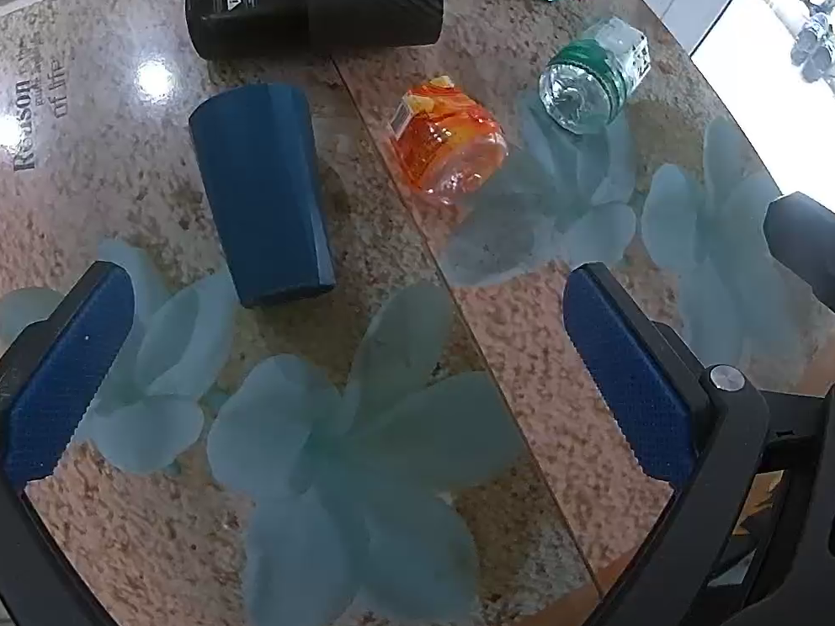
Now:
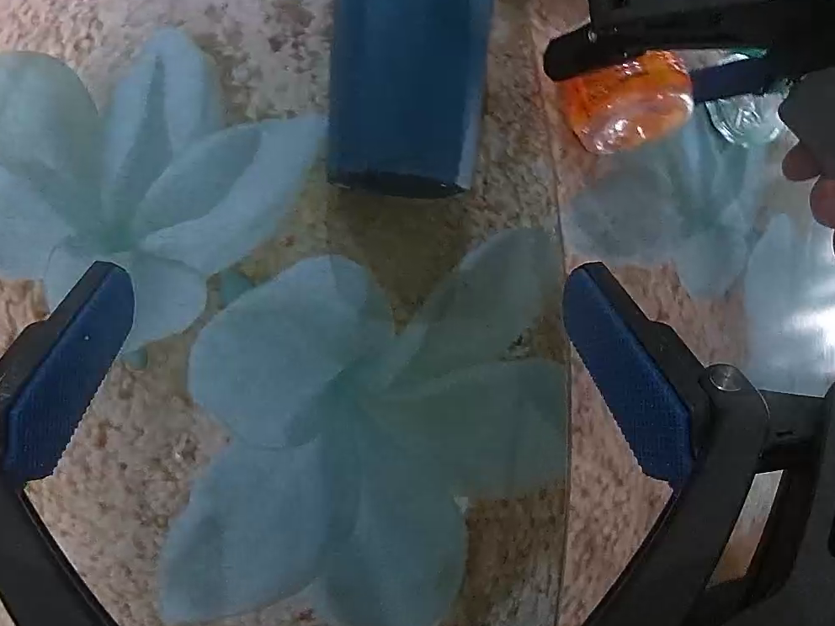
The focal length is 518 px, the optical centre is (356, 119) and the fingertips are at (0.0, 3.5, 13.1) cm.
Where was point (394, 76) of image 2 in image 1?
[250, 231]
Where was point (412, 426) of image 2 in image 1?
[379, 453]
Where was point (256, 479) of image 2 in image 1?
[282, 525]
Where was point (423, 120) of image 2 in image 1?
[280, 252]
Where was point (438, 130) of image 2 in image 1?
[295, 254]
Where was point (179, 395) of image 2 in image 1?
[210, 484]
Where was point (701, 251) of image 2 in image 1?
[583, 235]
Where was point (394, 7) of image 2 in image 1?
[237, 181]
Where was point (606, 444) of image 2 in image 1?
[554, 416]
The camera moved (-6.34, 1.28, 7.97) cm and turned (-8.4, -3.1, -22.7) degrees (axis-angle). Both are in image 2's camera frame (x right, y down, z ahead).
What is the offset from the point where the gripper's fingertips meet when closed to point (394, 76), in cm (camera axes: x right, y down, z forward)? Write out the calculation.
Match in image 1: (250, 231)
Lens distortion: small
With the camera's turn undone = (250, 231) rotated by (8.4, 3.1, 22.7) degrees = (260, 112)
Shift in x = 260 - 394 = -134 px
Pixels from centre = 260 - 356 = -96 px
Depth = (focal length * move right - pixels from centre * move ahead) / shift = (518 * (-6.34) - (-96) * 7.97) / (-134) = (-3284.12 - (-765.12)) / (-134) = -2519 / (-134) = 18.8 cm
Right of the camera = (x - centre x) * depth / focal length = (394 - 356) * 18.8 / 518 = 1.4 cm
Down from the camera = (y - centre y) * depth / focal length = (76 - 119) * 18.8 / 518 = -1.6 cm
From the fingertips = (right, down, depth) - fingertips = (1.4, -1.6, 18.8) - (0.0, 3.5, 13.1) = (1.4, -5.1, 5.7) cm
If I closed now, would that point be between the fingertips? no
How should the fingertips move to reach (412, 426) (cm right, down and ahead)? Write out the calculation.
Match in image 1: (379, 453)
Lens distortion: too large to triangulate
Estimated depth: about 19.1 cm
Right of the camera: about 2.4 cm
Down from the camera: about 13.0 cm
From the fingertips = (right, down, depth) - fingertips = (2.4, 13.0, 19.1) - (0.0, 3.5, 13.1) = (2.4, 9.5, 6.0) cm
If I closed now, would that point be between the fingertips? no
